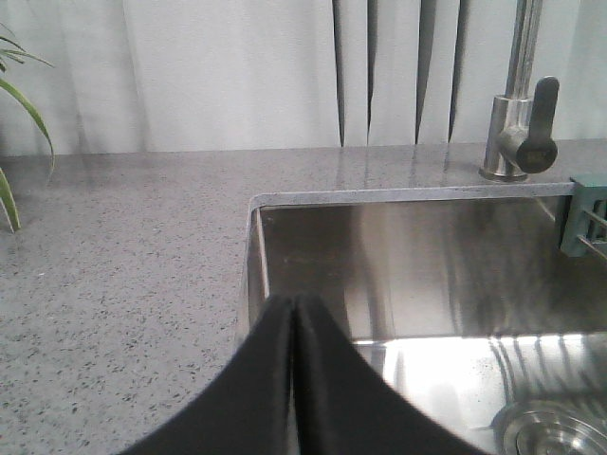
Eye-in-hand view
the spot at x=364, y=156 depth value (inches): 25
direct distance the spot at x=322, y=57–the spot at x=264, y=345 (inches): 23
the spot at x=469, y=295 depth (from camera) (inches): 22
